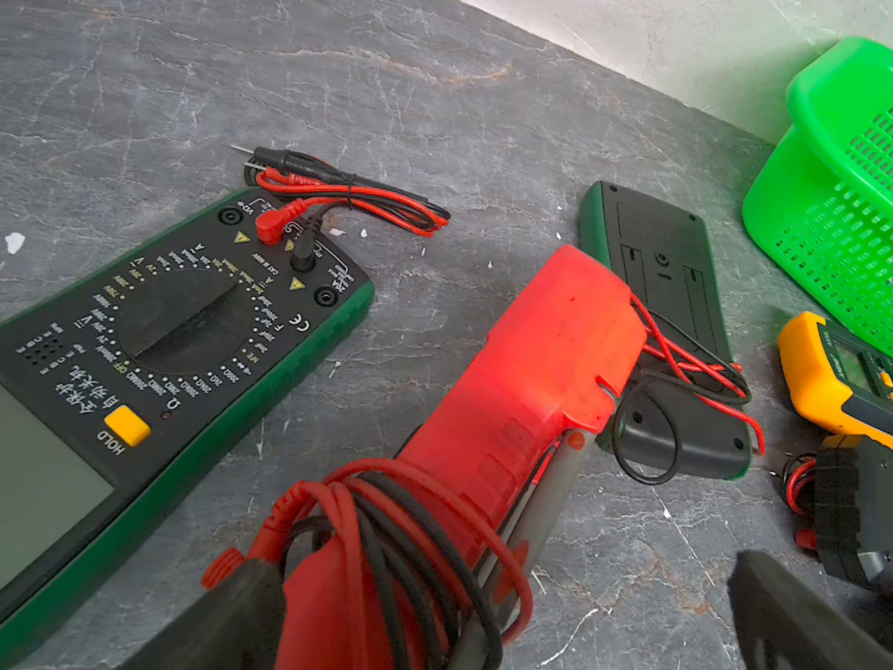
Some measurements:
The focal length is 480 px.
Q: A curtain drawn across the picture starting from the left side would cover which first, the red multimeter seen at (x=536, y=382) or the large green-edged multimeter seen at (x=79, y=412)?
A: the large green-edged multimeter
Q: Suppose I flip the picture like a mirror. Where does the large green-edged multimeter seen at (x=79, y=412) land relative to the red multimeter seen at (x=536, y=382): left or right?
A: right
